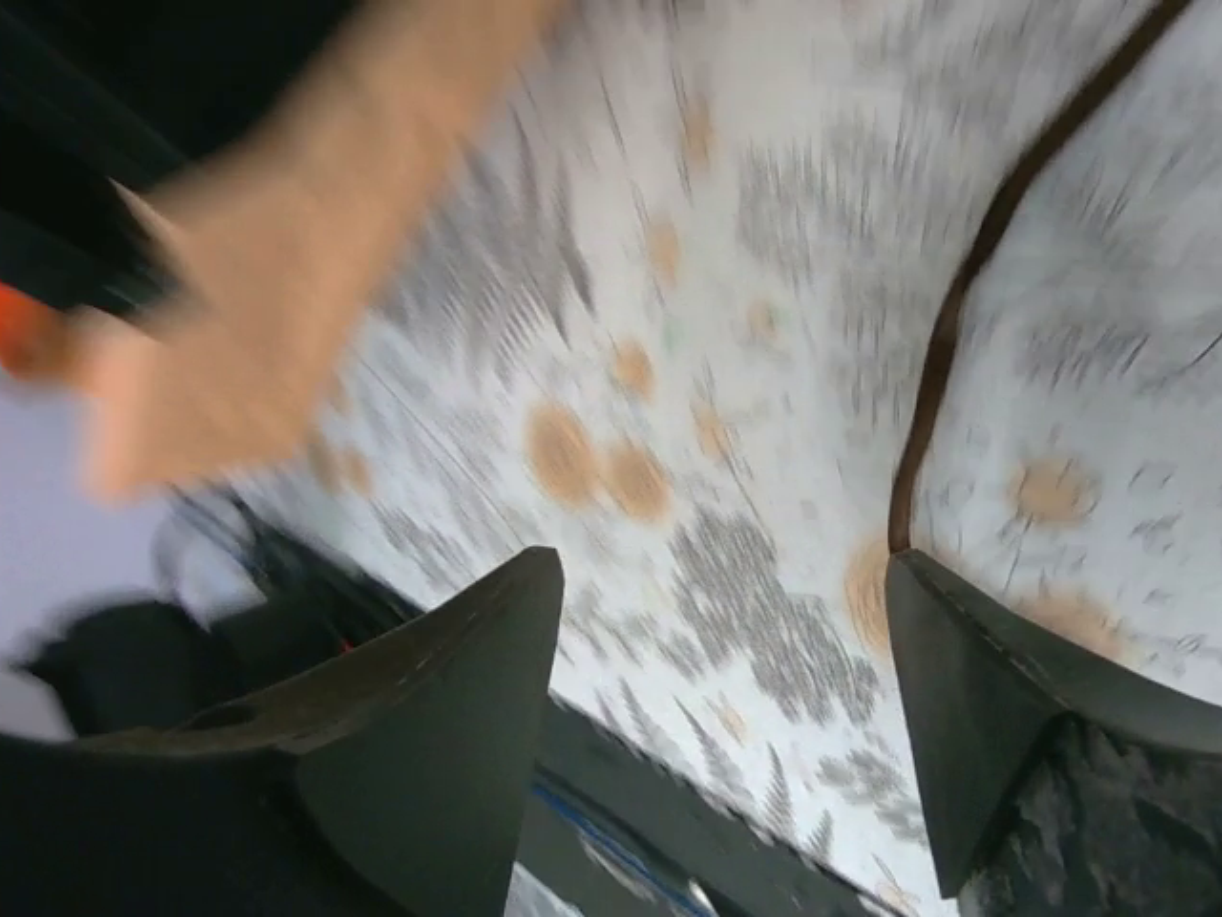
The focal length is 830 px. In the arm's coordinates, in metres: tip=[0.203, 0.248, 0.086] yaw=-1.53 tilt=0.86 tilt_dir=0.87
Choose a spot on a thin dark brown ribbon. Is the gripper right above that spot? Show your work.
Thin dark brown ribbon: at (1116, 67)
Spot straight below the gripper: (938, 456)
Gap right in the image ≈ 0.032 m
Gap up in the image ≈ 0.087 m
Image right, in the arm's axes = (cos(yaw), sin(yaw)) = (cos(-1.53), sin(-1.53)) = (0.041, -0.999)
Image up, in the arm's axes = (-sin(yaw), cos(yaw)) = (0.999, 0.041)
Move = gap right · image right + gap up · image up = 0.032 · (0.041, -0.999) + 0.087 · (0.999, 0.041) = (0.088, -0.028) m
Goal = tip + move = (0.203, 0.248) + (0.088, -0.028) = (0.291, 0.220) m
Length of the move = √(0.088² + (-0.028)²) = 0.092 m
Lined up (within 0.02 m)? 0.092 ≥ 0.02, so no
